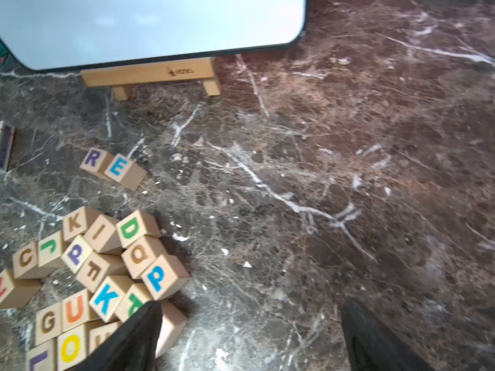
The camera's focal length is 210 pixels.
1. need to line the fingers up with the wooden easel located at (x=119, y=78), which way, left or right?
Left.
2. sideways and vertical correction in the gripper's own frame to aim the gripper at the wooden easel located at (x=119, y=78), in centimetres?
Left: 17.5 cm; up: 9.0 cm.
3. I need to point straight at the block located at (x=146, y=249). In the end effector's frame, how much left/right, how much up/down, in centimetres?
Left: 10.6 cm; down: 5.8 cm.
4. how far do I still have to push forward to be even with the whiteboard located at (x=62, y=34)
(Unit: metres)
0.263 m.
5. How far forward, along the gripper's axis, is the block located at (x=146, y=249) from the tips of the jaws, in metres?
0.103 m.
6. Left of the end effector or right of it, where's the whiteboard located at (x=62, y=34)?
Left.
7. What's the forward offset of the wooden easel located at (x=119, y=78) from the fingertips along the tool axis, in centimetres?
24.9 cm.
